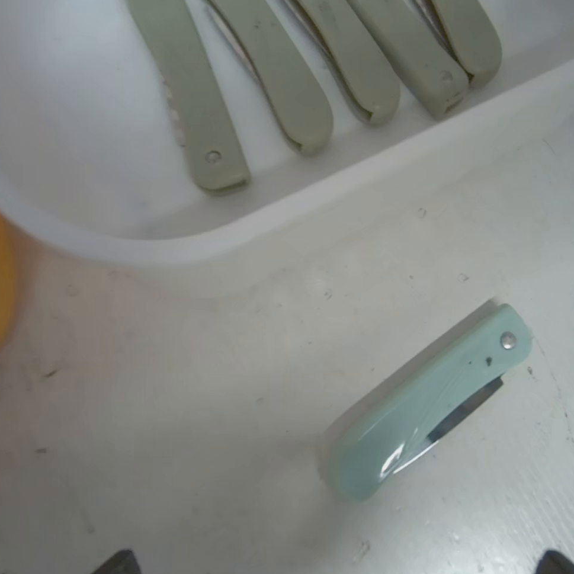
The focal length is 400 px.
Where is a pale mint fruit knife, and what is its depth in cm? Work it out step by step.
Location: (413, 409)
Endpoints: (325, 481), (522, 321)
Apparent size = √((522 − 325)² + (481 − 321)²) = 254 px
Physical size ≈ 10.0 cm
Distance = focal length × physical size / apparent size = 400 × 10.0 / 254 = 15.7 cm
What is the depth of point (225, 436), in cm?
15.0
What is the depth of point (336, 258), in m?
0.167
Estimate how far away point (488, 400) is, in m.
0.161
